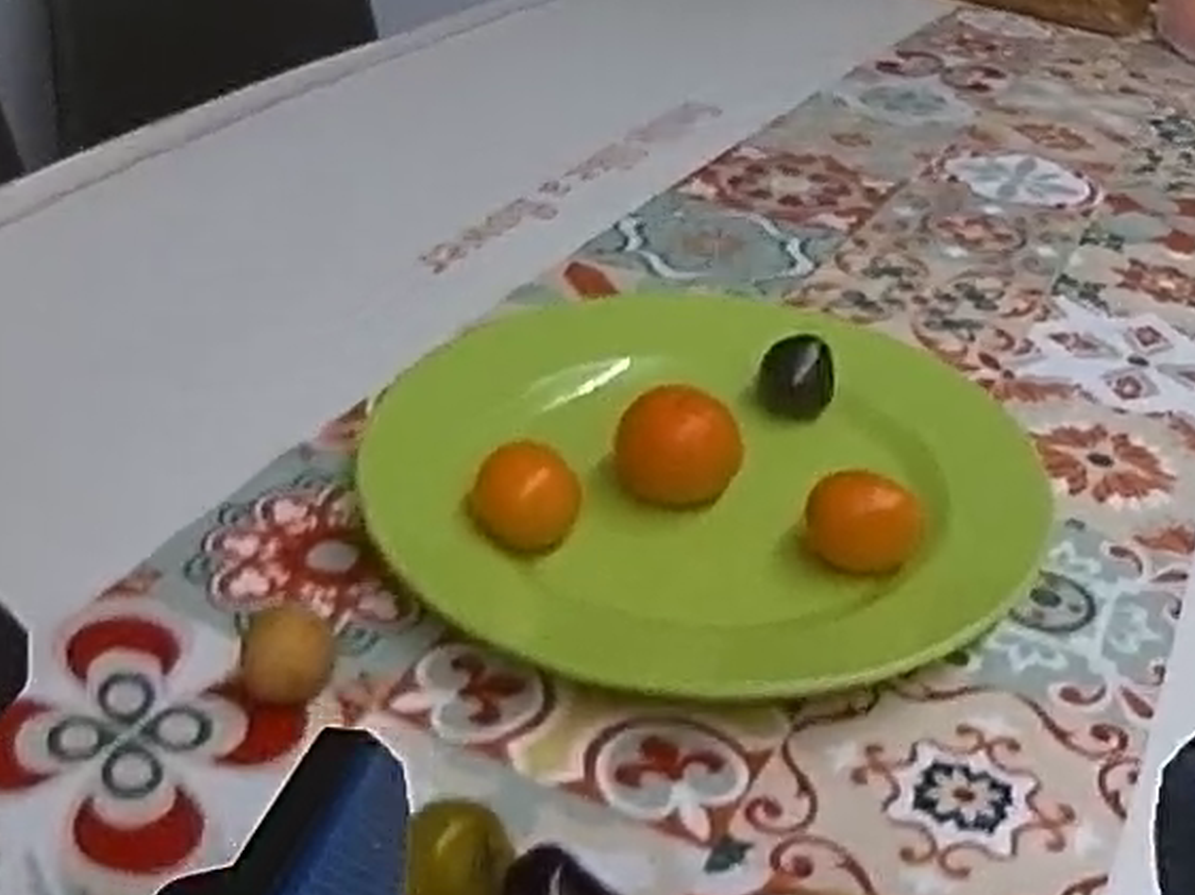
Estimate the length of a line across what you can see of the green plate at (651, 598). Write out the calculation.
Physical size ≈ 21.4 cm
Edges: (360, 497), (1051, 497)
Size in the image = 1051 - 360 = 691 px
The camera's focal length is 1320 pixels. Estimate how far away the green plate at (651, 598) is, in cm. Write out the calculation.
Distance = focal length × physical size / size in the image = 1320 × 21.4 / 691 = 40.9 cm
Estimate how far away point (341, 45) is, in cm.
127.7
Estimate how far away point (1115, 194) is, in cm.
72.0
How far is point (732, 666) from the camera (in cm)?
33.4
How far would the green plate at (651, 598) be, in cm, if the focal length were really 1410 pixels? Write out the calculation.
Distance = focal length × physical size / size in the image = 1410 × 21.4 / 691 = 43.7 cm
